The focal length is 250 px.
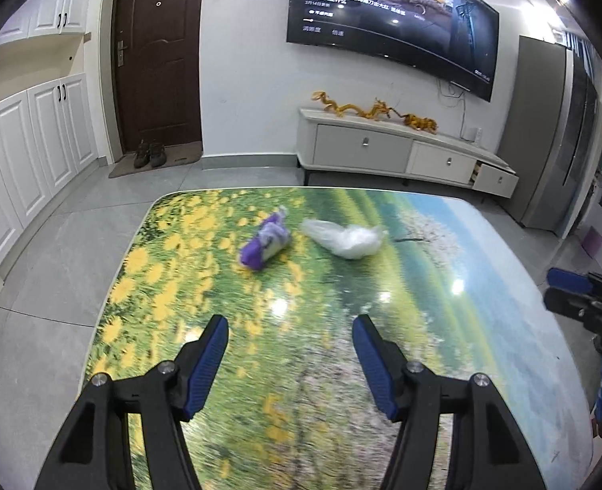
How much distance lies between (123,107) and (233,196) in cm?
224.3

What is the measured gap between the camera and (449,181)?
1.438m

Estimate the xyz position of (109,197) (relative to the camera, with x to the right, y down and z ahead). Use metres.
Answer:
(-1.247, -0.326, 1.220)

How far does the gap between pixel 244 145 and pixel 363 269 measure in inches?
56.32

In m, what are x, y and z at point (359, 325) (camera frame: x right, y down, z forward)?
(0.027, 0.037, 0.108)

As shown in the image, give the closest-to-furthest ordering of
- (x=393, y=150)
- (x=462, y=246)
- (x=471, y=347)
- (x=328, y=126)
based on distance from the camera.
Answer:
(x=471, y=347)
(x=462, y=246)
(x=328, y=126)
(x=393, y=150)

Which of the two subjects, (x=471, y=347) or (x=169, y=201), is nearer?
(x=471, y=347)

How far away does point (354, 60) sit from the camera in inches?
44.70

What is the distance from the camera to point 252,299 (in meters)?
0.213

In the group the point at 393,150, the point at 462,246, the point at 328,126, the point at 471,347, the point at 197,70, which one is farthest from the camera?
the point at 197,70

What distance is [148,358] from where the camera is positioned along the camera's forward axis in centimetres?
15.5

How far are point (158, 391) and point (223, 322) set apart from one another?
2.03 inches

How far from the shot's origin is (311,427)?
133mm

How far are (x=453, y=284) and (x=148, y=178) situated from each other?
5.726 feet

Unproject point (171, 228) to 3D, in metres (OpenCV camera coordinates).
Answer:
(-0.164, -0.022, 0.279)

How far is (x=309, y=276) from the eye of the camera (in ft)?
0.785

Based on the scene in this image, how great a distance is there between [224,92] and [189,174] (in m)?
0.576

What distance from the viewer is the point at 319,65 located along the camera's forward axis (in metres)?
1.150

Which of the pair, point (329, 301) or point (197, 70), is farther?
point (197, 70)

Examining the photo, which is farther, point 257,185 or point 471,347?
point 257,185

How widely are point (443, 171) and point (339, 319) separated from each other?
5.235ft

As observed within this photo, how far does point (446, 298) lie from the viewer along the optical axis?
230mm

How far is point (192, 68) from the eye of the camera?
1.462 m
